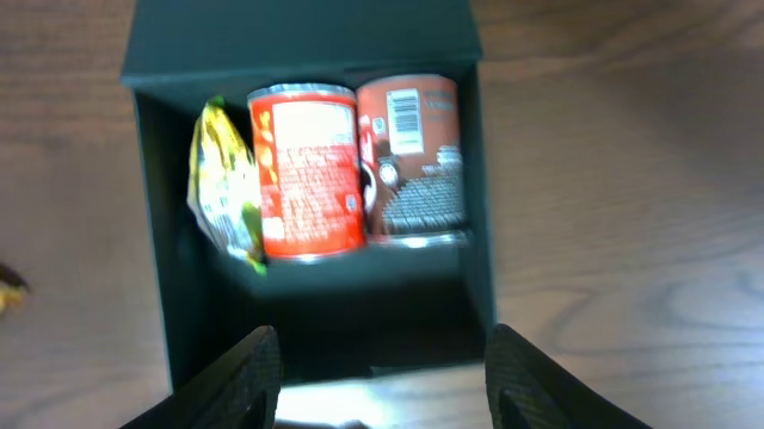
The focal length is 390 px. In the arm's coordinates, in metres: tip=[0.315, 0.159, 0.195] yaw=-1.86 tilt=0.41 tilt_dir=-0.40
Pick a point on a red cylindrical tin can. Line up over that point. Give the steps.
Red cylindrical tin can: at (301, 112)
Spot straight below the gripper: (367, 252)
Error right in the image ≈ -0.041 m
Error up in the image ≈ 0.091 m
Image right, in the arm's axes = (cos(yaw), sin(yaw)) = (cos(-1.86), sin(-1.86)) = (-0.285, -0.958)
Image up, in the arm's axes = (-sin(yaw), cos(yaw)) = (0.958, -0.285)
Move = error right × image right + error up × image up = -0.041 × (-0.285, -0.958) + 0.091 × (0.958, -0.285) = (0.099, 0.013) m
Target = tip + move = (0.315, 0.159) + (0.099, 0.013) = (0.414, 0.172) m
Distance to move = √(0.099² + 0.013²) = 0.100 m
Lined up before the move (within 0.02 m)? 0.100 ≥ 0.02, so no
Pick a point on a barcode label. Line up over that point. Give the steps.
Barcode label: at (404, 114)
Spot straight below the gripper: (367, 252)
Error right in the image ≈ 0.020 m
Error up in the image ≈ 0.091 m
Image right, in the arm's axes = (cos(yaw), sin(yaw)) = (cos(-1.86), sin(-1.86)) = (-0.285, -0.958)
Image up, in the arm's axes = (-sin(yaw), cos(yaw)) = (0.958, -0.285)
Move = error right × image right + error up × image up = 0.020 × (-0.285, -0.958) + 0.091 × (0.958, -0.285) = (0.081, -0.045) m
Target = tip + move = (0.315, 0.159) + (0.081, -0.045) = (0.396, 0.114) m
Distance to move = √(0.081² + (-0.045)²) = 0.093 m
Lined up before the move (within 0.02 m)? 0.093 ≥ 0.02, so no
